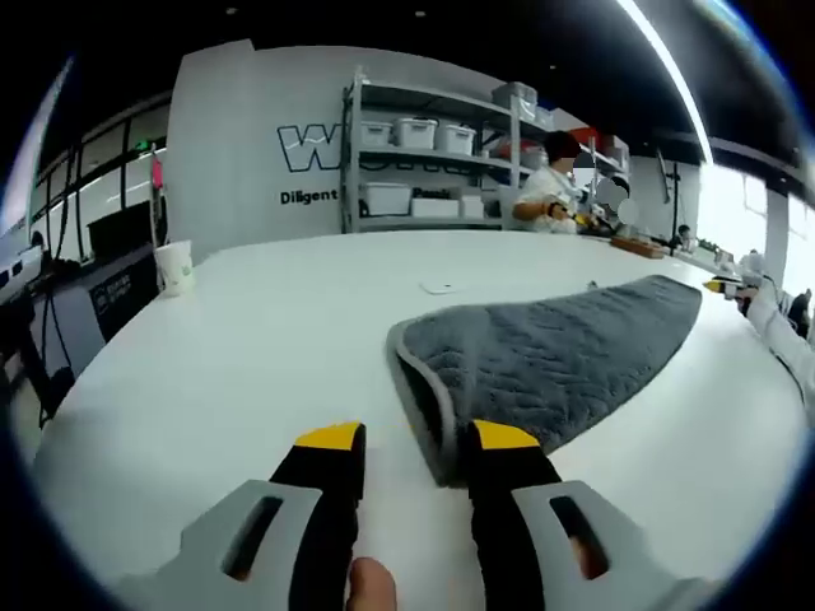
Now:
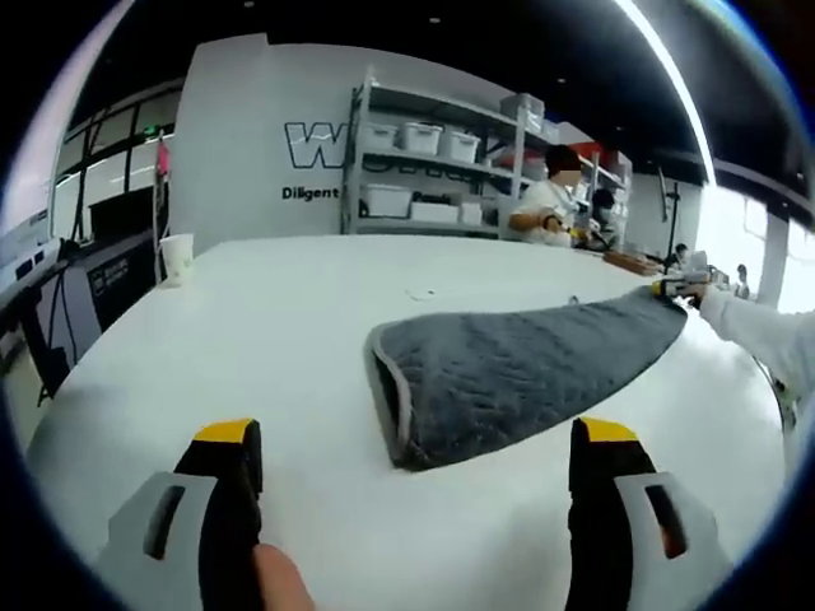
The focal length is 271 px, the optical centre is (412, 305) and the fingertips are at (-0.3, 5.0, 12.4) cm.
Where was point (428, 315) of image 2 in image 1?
[450, 309]
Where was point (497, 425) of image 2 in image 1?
[547, 426]
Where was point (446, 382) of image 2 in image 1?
[486, 383]
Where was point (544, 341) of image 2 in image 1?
[575, 330]
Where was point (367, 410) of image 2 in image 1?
[398, 420]
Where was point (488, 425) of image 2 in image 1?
[537, 427]
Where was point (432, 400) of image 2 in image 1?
[474, 404]
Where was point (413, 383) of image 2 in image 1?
[452, 388]
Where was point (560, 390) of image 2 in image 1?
[604, 381]
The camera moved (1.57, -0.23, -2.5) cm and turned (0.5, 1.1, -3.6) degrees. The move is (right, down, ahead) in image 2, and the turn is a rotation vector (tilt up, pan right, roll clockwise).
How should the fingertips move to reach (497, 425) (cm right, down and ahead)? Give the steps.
Same point in image 1: (547, 426)
Lens distortion: too large to triangulate
Depth: about 15.5 cm
Right of the camera: about 5.4 cm
Down from the camera: about 7.7 cm
From the fingertips = (right, down, depth) - fingertips = (5.4, 7.7, 15.5) - (-0.3, 5.0, 12.4) = (5.7, 2.7, 3.1) cm
Would closing now pinch that exact spot? no
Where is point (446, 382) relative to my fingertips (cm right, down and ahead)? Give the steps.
Same point in image 1: (486, 383)
Lens distortion: small
With the camera's turn undone = (486, 383) rotated by (-0.5, -1.1, 3.6) degrees = (476, 390)
Shift in x = 476 - 446 = 30 px
Pixels from centre = 476 - 412 = 64 px
Depth = (focal length * move right - pixels from centre * move ahead) / shift = (271 * 1.57 - 64 * (-2.5)) / 30 = (425.47 - (-160)) / 30 = 585.47 / 30 = 19.5 cm
Right of the camera: about 2.5 cm
Down from the camera: about 5.8 cm
From the fingertips = (right, down, depth) - fingertips = (2.5, 5.8, 19.5) - (-0.3, 5.0, 12.4) = (2.8, 0.8, 7.1) cm
Would closing now pinch that exact spot? no
